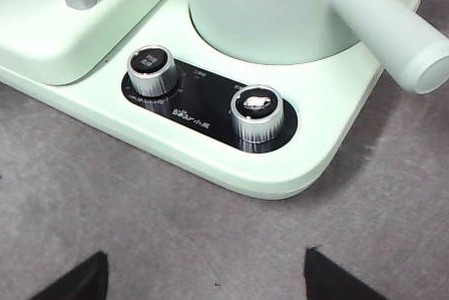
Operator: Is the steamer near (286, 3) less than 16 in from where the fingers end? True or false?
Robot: true
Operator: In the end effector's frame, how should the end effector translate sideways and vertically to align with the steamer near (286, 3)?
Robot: right by 2.0 in, up by 2.3 in
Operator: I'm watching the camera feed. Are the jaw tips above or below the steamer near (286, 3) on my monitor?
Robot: below
